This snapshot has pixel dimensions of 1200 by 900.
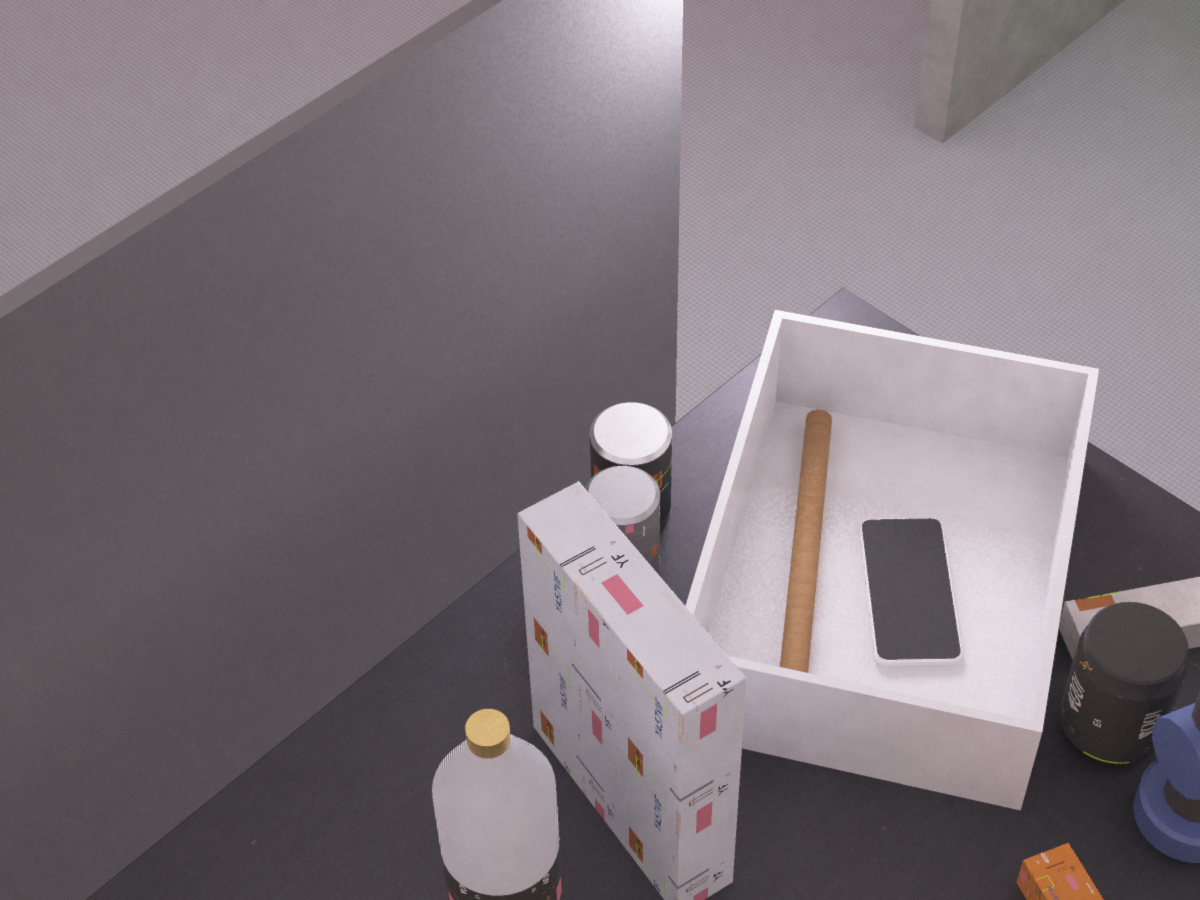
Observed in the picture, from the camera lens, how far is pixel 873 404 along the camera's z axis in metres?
1.949

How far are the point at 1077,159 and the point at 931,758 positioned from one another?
1.873 m

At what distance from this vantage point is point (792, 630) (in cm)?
177.7

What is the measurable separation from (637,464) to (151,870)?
0.537 metres

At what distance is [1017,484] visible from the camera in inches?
75.20

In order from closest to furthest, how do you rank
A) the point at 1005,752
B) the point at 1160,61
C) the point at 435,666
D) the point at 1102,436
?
the point at 1005,752, the point at 435,666, the point at 1102,436, the point at 1160,61

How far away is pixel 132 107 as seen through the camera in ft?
11.287

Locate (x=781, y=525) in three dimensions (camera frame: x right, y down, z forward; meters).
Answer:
(0.168, 0.070, 1.883)

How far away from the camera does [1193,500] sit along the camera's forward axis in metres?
2.853

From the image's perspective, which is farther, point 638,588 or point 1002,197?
point 1002,197

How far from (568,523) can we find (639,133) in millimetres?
699

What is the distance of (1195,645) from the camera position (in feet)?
5.865

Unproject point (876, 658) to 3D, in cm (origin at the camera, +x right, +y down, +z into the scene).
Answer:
(24.2, 18.3, 178.0)

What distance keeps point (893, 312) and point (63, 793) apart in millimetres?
1582

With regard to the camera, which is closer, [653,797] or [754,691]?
[653,797]

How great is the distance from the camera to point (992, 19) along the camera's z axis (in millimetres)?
3231

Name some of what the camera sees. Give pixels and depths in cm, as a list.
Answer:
- jar (1123,681): 162.8 cm
- box (632,695): 148.0 cm

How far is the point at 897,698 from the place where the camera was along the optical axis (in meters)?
1.620
